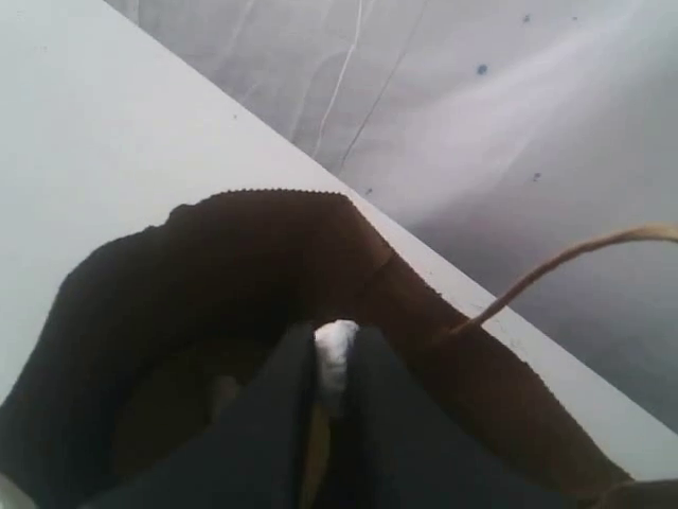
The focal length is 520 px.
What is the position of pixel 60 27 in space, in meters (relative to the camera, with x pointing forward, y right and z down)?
(0.570, -0.299, -0.221)

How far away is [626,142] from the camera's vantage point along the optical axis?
0.482 meters

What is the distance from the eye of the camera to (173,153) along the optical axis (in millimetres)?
517

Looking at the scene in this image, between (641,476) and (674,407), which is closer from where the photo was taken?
(641,476)

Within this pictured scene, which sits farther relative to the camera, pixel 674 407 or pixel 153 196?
pixel 674 407

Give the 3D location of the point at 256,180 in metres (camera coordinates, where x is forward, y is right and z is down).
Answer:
(0.530, -0.082, -0.052)

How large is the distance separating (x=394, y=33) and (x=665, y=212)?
0.319 m

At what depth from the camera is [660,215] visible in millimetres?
500

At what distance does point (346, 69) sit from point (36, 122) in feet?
1.069

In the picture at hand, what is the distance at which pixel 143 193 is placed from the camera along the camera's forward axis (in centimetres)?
47.5

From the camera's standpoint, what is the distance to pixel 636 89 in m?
0.453

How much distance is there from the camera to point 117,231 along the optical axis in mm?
444

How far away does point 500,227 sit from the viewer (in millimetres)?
604

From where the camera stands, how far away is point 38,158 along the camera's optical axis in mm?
462

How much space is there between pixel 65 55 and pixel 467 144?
434 millimetres

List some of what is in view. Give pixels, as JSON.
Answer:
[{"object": "yellow white-capped bottle", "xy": [337, 350]}]

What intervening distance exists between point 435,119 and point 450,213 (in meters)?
0.118

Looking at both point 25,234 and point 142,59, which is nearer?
point 25,234
